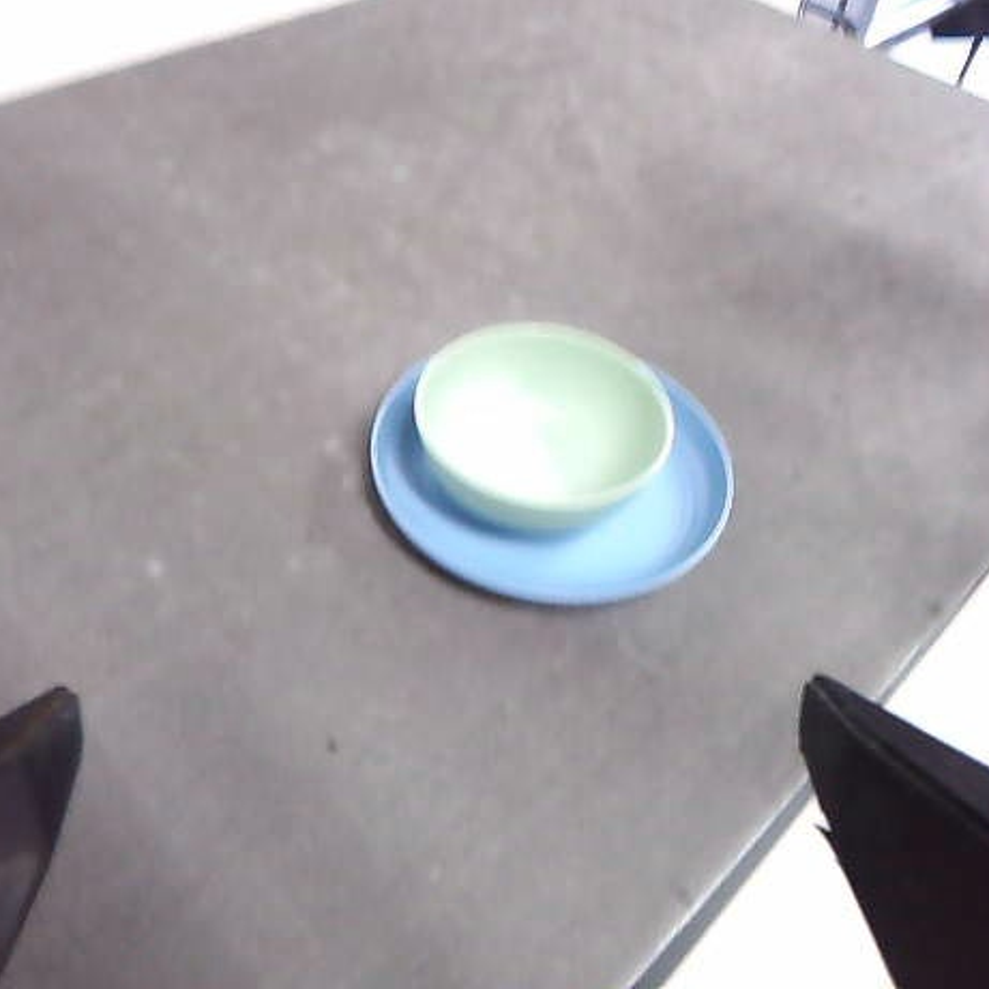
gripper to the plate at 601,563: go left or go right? Right
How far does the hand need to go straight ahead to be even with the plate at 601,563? 0.357 meters
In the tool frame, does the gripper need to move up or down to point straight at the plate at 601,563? Down
